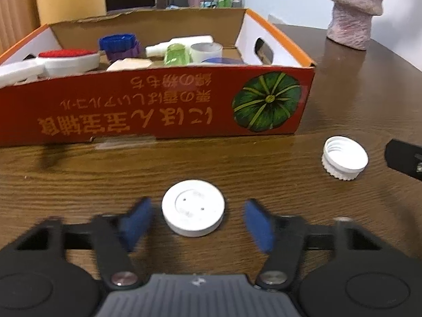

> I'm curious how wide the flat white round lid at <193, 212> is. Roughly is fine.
To grasp the flat white round lid at <193, 212>, the gripper must open about 4 cm.
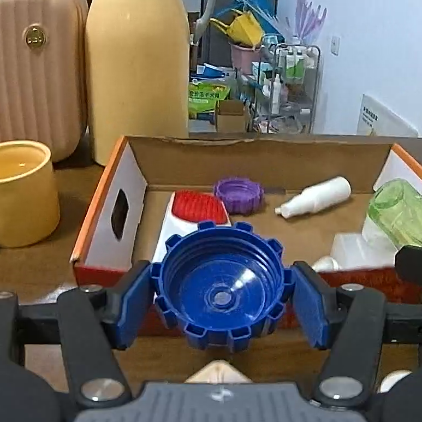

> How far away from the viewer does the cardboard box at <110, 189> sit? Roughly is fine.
Looking through the camera, the cardboard box at <110, 189> is about 36 cm away.
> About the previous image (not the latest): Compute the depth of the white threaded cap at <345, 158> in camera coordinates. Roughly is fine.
The white threaded cap at <345, 158> lies at roughly 19 cm from the camera.
